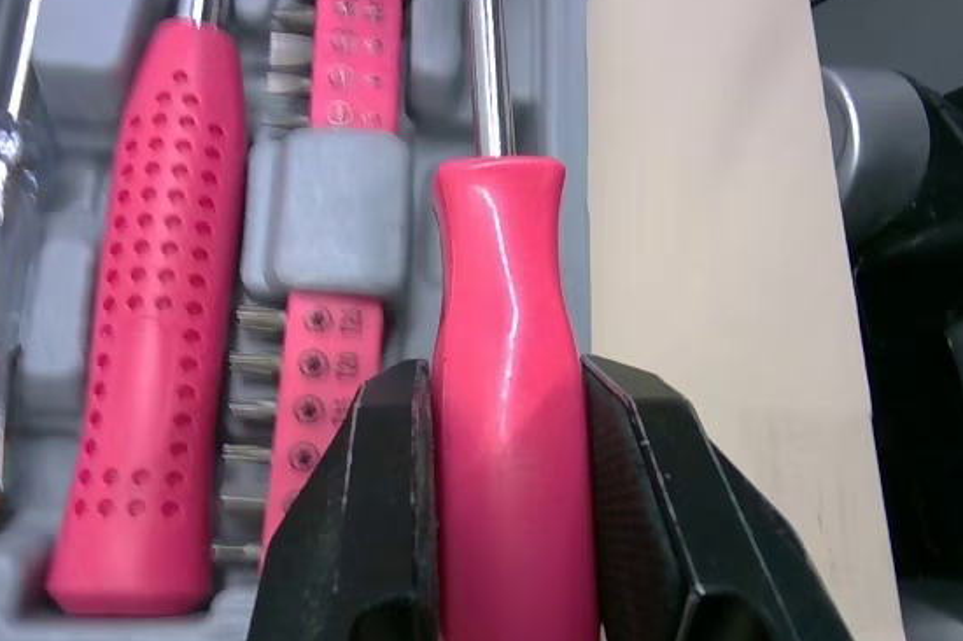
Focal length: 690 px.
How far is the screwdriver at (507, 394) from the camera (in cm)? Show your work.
Physical span ≈ 1.9 cm
Edges: (431, 396), (583, 393)
Span in pixels = √((583 − 431)² + (396 − 393)²) = 152 px
Depth = focal length × physical span ÷ span in pixels = 690 × 1.9 ÷ 152 = 8.6 cm
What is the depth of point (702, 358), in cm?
14.1
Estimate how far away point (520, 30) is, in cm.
12.9
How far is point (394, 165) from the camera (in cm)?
11.8
